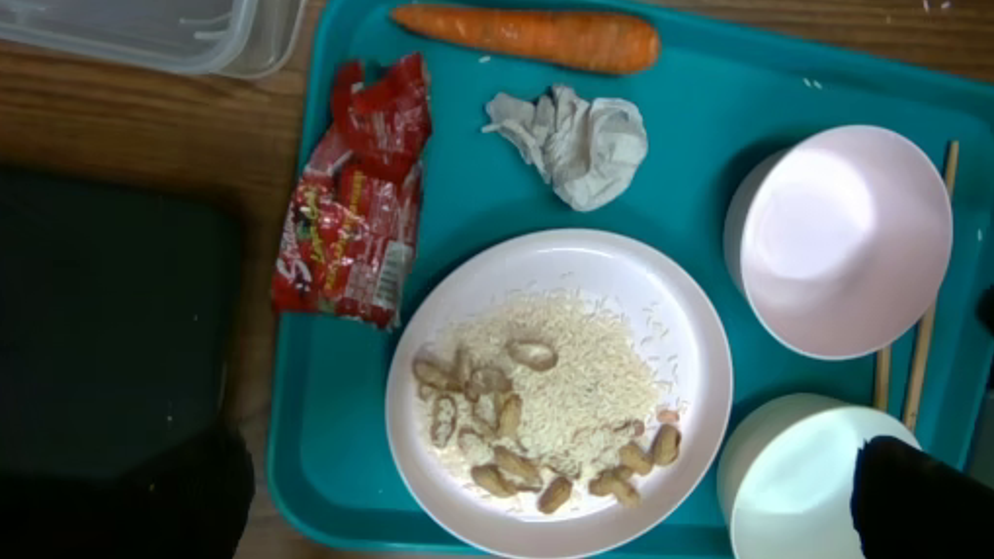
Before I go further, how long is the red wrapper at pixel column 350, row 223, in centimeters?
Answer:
around 11.1 cm
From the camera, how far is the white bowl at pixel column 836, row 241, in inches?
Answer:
around 14.4 in
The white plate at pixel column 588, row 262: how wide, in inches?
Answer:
around 7.3 in
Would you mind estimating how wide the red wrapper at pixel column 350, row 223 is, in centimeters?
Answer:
around 5.4 cm
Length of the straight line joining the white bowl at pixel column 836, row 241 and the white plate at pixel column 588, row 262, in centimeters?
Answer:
around 14.8 cm
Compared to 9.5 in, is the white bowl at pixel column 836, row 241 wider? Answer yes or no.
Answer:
no
